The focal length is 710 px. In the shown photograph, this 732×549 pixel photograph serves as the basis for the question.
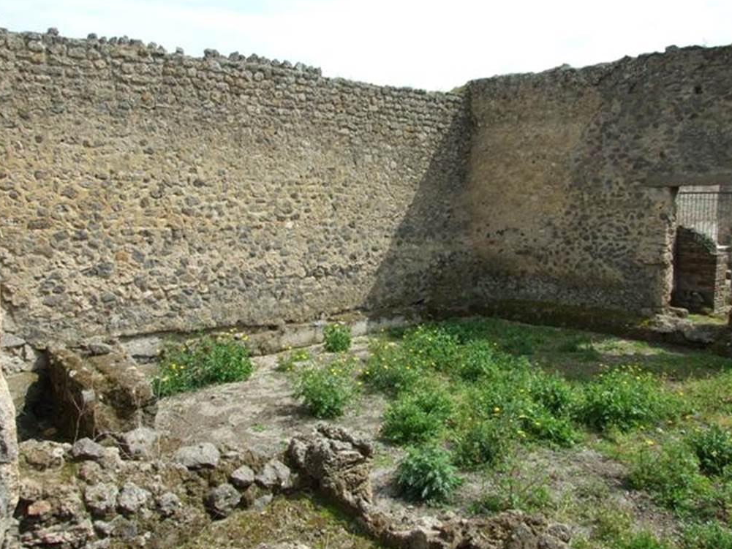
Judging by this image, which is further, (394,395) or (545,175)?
(545,175)

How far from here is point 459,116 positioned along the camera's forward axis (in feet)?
41.5

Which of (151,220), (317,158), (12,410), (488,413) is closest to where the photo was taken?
(12,410)

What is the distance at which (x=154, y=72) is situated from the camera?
8588 mm

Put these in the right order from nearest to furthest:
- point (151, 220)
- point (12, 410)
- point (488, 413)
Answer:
point (12, 410)
point (488, 413)
point (151, 220)

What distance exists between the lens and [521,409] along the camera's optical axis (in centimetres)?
679

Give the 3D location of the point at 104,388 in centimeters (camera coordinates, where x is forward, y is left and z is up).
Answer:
(660, 242, -105)

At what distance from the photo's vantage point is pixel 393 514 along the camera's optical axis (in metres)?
5.04

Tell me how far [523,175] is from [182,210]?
6.08 meters

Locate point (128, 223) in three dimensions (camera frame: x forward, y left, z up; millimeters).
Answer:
(8508, 2831, 610)

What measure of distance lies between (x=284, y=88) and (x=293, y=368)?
3901mm

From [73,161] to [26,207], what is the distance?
724 millimetres

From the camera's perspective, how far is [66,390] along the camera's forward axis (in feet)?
23.1

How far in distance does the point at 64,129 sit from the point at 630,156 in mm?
7983

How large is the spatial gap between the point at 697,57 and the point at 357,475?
829 cm

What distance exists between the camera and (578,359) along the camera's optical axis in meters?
9.55

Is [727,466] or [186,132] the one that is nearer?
[727,466]

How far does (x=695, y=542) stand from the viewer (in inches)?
182

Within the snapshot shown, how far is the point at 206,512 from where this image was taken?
4.52 m

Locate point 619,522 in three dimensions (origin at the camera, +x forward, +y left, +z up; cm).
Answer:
(487, -174, -169)

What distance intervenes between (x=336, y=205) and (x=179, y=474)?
6.72 m

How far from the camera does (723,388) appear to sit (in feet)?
25.9

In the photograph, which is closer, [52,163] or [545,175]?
[52,163]
